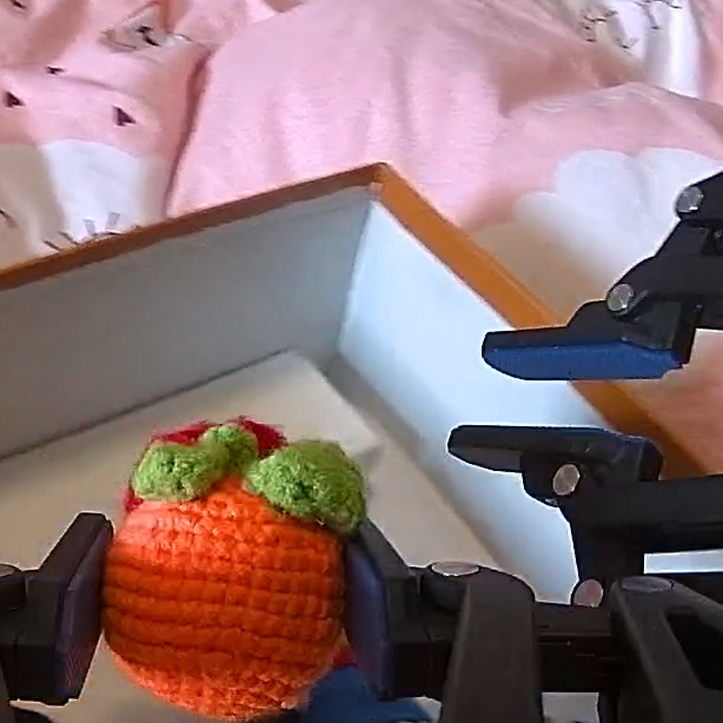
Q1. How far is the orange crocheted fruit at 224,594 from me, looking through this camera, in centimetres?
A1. 11.7 cm

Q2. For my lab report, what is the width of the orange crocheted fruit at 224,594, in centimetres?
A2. 3.6 cm

